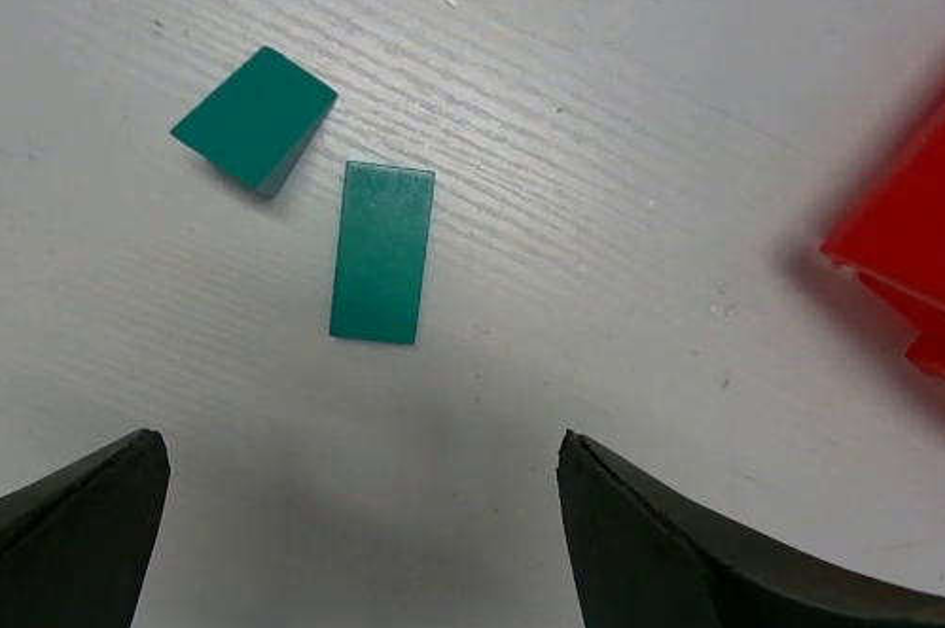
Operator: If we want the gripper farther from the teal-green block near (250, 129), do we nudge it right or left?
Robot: right
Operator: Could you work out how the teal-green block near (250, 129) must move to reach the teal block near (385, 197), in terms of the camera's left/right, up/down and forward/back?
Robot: 35 mm to the right, 14 mm down, 16 mm forward
